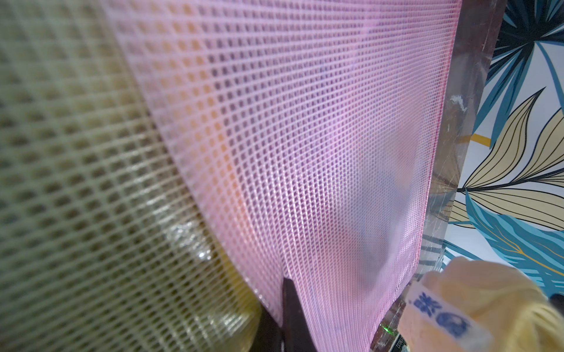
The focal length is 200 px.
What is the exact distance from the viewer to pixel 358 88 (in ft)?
0.317

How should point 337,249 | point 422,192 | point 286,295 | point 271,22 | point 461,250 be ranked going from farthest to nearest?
1. point 461,250
2. point 422,192
3. point 337,249
4. point 286,295
5. point 271,22

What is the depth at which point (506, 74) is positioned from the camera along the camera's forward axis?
396 mm

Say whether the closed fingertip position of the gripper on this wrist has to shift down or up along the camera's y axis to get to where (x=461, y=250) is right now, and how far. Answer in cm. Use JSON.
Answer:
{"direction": "down", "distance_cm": 14.2}

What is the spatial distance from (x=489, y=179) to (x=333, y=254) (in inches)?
22.08

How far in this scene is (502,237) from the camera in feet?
1.523

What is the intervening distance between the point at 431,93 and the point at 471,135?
1.196 ft

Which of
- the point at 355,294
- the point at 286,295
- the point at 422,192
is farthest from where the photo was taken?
the point at 422,192

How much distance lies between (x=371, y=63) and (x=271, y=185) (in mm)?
78

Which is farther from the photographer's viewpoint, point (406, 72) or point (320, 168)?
point (406, 72)

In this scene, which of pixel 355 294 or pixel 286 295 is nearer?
pixel 286 295

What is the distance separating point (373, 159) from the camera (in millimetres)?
126

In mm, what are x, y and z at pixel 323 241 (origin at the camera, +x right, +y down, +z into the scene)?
(24, 35, 111)

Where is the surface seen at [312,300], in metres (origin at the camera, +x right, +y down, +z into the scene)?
(0.019, 0.070, 0.117)

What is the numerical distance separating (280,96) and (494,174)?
61.6 cm

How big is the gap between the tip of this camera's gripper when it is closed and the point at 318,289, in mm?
36

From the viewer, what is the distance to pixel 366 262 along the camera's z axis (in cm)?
16.1

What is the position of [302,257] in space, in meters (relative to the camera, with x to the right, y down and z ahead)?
(0.011, 0.040, 0.102)

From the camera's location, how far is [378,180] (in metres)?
0.139

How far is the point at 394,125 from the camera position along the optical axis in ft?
0.447

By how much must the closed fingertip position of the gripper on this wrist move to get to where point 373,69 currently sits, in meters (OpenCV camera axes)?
(0.048, -0.101, 0.006)

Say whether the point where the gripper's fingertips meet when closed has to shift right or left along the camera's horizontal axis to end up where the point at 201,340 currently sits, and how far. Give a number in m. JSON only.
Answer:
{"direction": "left", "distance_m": 0.029}

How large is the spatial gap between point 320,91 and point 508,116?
22.42 inches

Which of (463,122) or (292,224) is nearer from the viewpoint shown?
(292,224)

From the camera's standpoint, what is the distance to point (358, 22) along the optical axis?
85 mm

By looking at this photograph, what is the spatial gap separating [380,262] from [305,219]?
131mm

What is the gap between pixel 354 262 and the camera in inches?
5.68
